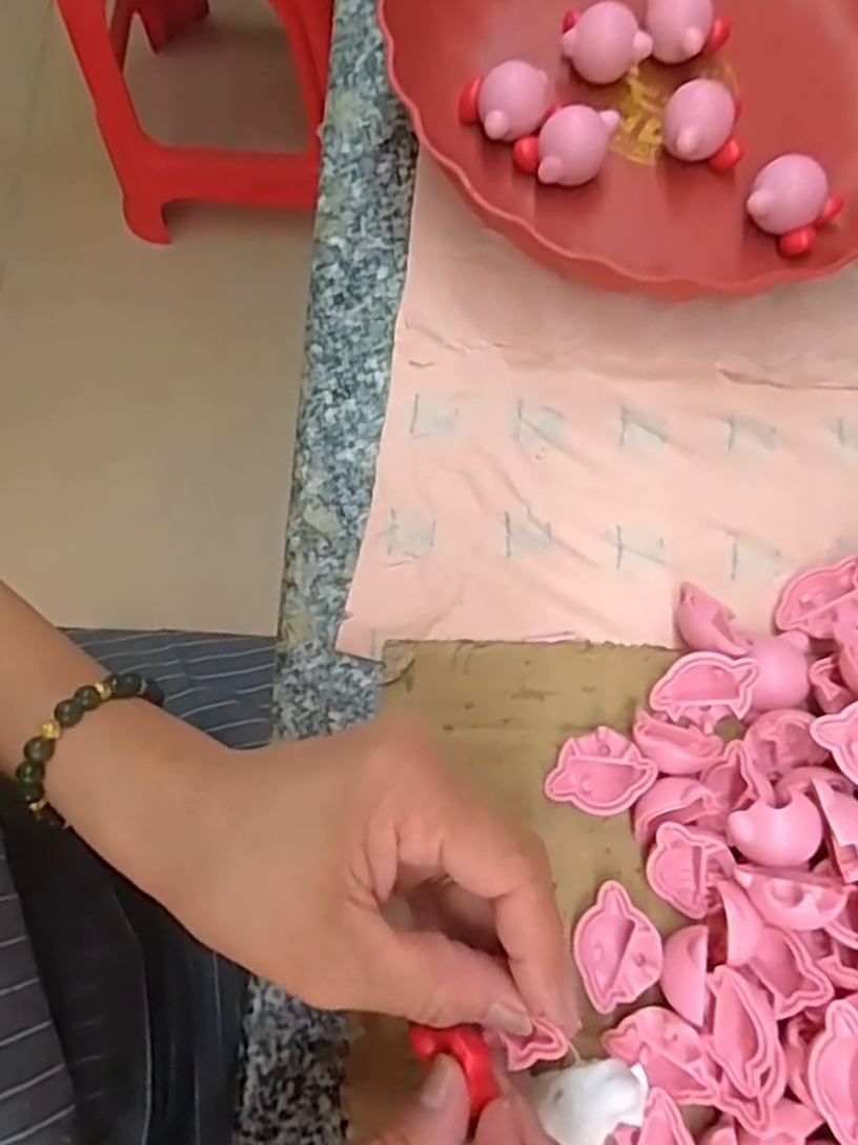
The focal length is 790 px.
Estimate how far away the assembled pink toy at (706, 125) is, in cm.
33.2
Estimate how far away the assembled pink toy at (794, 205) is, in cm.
33.2
